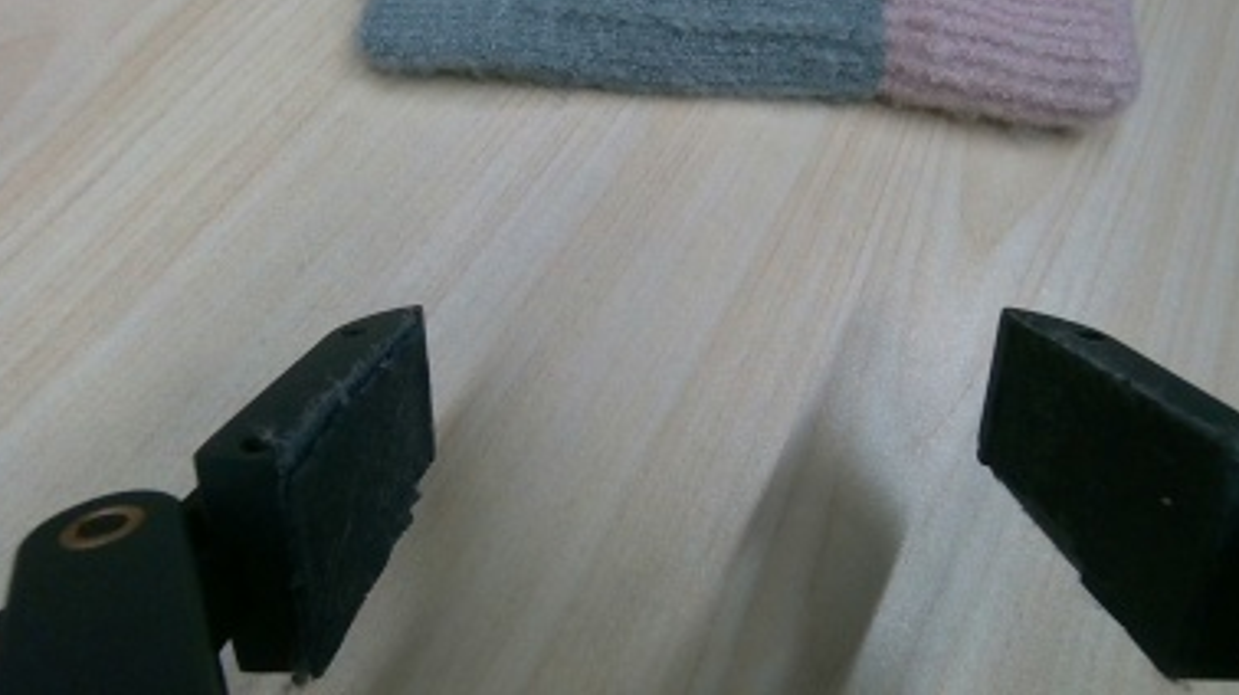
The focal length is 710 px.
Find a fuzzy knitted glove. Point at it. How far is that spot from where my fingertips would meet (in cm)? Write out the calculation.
Where the fingertips would meet: at (706, 349), depth ≈ 11.4 cm
Fuzzy knitted glove: at (739, 1), depth ≈ 13.7 cm
Forward = object depth - fingertip depth = 13.7 - 11.4 = 2.3 cm
Right of the fingertips ≈ 0.8 cm
Down from the fingertips ≈ -6.5 cm
Straight-line distance = √(forward² + right² + down²) = √(2.3² + 0.8² + (-6.5)²) = 6.9 cm
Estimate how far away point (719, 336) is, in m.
0.123
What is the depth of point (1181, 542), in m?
0.066
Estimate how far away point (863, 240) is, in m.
0.135
